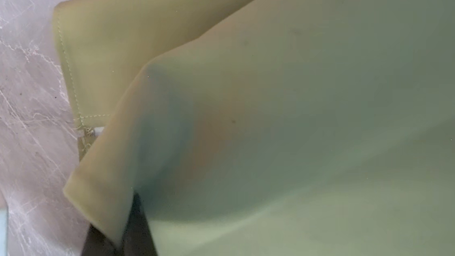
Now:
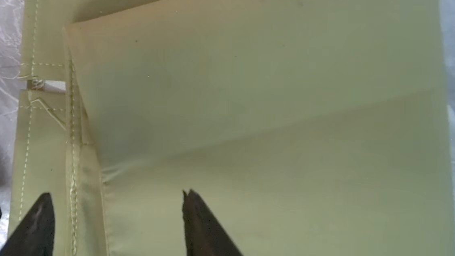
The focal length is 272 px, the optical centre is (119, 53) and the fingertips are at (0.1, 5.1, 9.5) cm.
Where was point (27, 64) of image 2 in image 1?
[77, 118]
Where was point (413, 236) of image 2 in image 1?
out of view
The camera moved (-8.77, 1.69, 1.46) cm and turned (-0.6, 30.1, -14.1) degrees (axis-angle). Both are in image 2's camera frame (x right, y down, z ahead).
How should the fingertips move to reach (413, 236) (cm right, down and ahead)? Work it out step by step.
Match in image 1: out of view, so can't triangulate
Depth by eye ≈ 13.2 cm
Right of the camera ≈ 14.3 cm
Down from the camera ≈ 8.3 cm
From the fingertips = (right, down, depth) - fingertips = (14.3, 8.3, 13.2) - (0.1, 5.1, 9.5) = (14.2, 3.2, 3.7) cm
Between the fingers? no
